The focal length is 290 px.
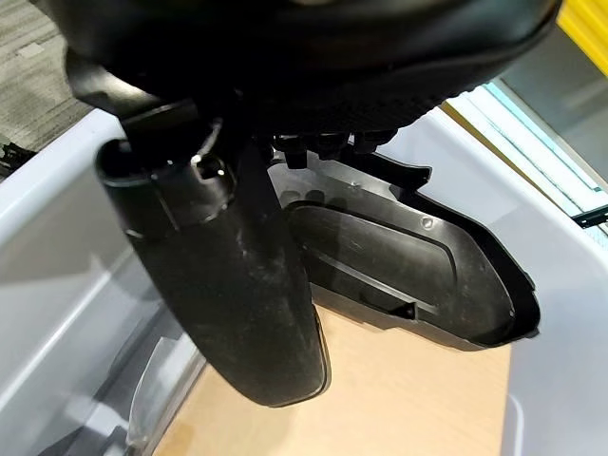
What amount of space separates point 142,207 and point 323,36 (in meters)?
0.046

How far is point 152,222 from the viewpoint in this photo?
2.32 inches

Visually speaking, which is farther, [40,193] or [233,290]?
[40,193]

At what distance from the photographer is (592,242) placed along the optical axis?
0.240 m

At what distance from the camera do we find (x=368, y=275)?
21.7 cm

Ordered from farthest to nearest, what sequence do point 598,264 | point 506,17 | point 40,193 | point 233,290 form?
point 598,264, point 40,193, point 233,290, point 506,17

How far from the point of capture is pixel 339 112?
0.065 m

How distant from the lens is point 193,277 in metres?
0.067

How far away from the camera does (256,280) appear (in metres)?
0.071

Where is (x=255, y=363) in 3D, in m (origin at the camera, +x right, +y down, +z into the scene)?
(-0.014, 0.037, 0.083)

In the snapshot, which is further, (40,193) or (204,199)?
(40,193)

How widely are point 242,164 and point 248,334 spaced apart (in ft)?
0.145

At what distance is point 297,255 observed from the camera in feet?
0.272

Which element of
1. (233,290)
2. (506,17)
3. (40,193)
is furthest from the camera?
(40,193)

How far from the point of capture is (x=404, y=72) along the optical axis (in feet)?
0.176

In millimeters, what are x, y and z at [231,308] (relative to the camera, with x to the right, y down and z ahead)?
(-18, 18, 72)

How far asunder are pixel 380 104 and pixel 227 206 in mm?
40

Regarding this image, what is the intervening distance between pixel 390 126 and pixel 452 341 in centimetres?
21.9

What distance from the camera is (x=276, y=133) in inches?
2.86

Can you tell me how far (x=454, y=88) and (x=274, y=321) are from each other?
2.66 inches

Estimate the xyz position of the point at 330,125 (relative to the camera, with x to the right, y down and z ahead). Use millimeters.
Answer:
(7, -28, 71)

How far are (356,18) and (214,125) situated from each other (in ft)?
0.103
